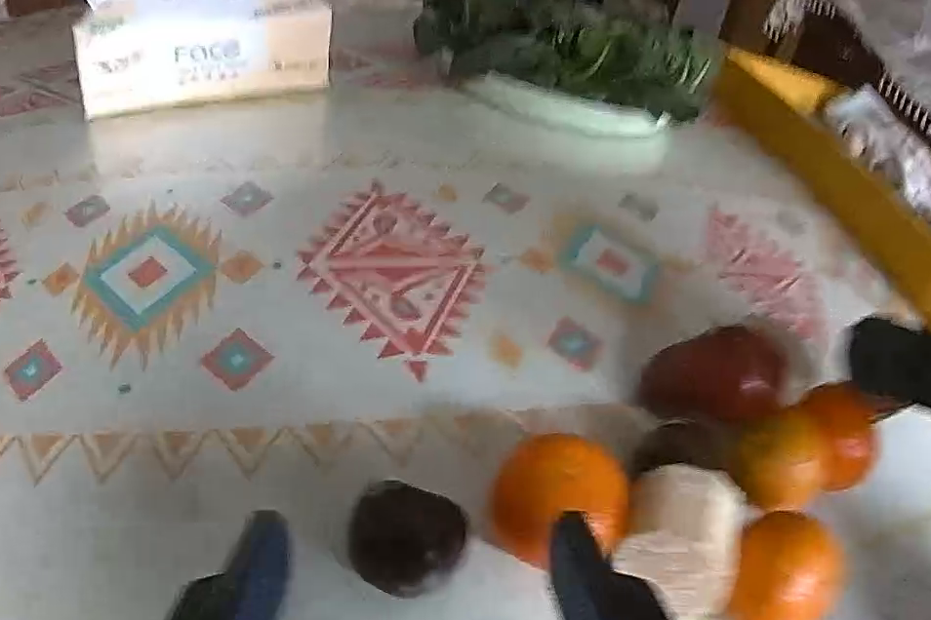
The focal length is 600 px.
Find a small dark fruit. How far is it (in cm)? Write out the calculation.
Location: (403, 536)
Endpoints: (350, 522), (461, 560)
Size in pixels = √((461 − 350)² + (560 − 522)²) = 117 px
Real size ≈ 2.6 cm
Depth = focal length × real size ÷ size in pixels = 600 × 2.6 ÷ 117 = 13.3 cm
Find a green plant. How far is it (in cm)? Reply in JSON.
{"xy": [555, 43], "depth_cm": 31.2}
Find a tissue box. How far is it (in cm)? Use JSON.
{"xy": [197, 39], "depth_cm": 25.8}
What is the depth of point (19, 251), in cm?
20.1
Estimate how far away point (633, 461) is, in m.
0.160
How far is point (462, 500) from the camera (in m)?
0.159
